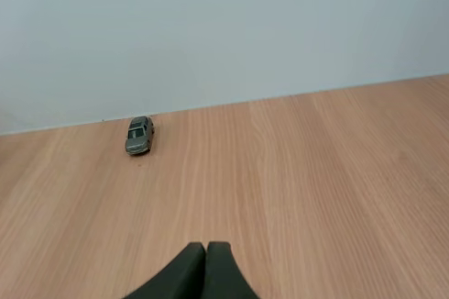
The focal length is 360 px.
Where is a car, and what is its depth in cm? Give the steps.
Location: (140, 132)
Endpoints: (128, 133), (152, 138)
Size in the image = sqrt((152 - 128)^2 + (138 - 133)^2) = 25 px
Physical size: about 2.8 cm
Depth = focal length * physical size / size in the image = 360 * 2.8 / 25 = 40.3 cm
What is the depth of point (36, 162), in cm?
42.0
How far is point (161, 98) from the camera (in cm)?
47.7
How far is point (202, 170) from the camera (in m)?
0.370
